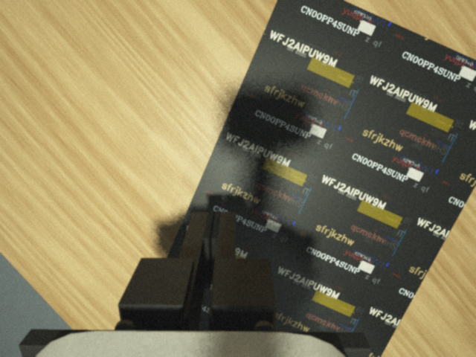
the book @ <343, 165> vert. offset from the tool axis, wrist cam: Up: 16 millimetres.
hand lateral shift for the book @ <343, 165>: Right: 76 millimetres.
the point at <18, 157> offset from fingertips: Left: 156 millimetres, then up: 9 millimetres, then forward: 98 millimetres.
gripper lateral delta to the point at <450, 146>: Right: 140 millimetres.
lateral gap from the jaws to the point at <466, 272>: Right: 181 millimetres.
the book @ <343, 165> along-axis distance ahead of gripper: 55 millimetres.
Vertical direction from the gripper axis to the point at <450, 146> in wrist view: Up.
